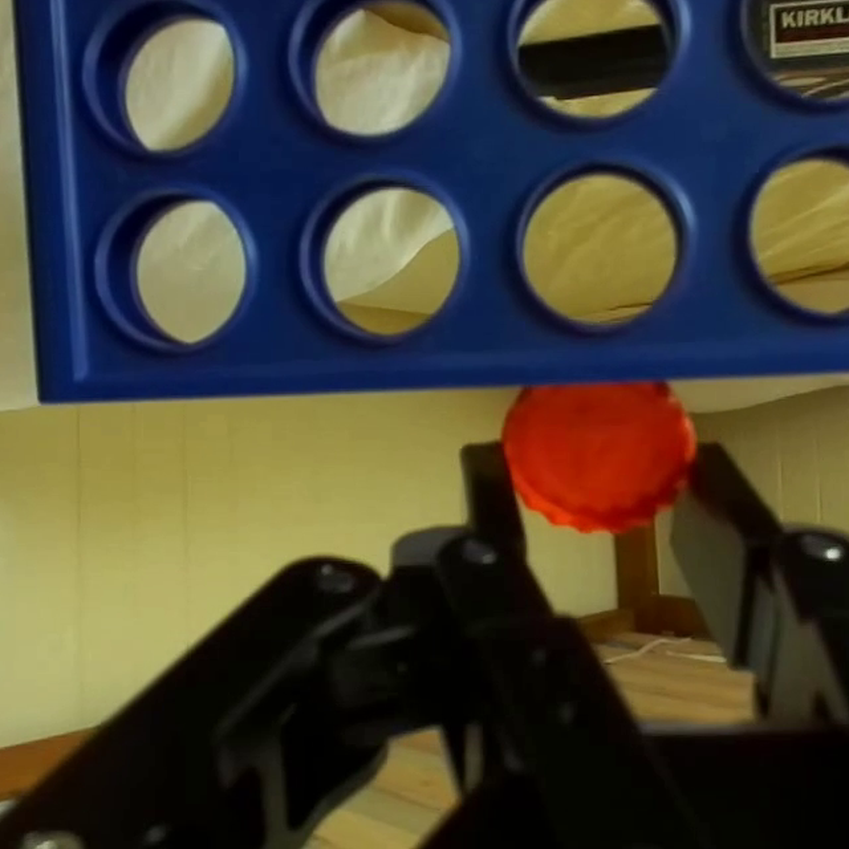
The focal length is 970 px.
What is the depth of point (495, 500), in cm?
14.4
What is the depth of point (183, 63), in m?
0.450
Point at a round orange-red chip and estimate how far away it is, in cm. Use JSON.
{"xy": [598, 438], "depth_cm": 15.7}
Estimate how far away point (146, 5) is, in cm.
16.3
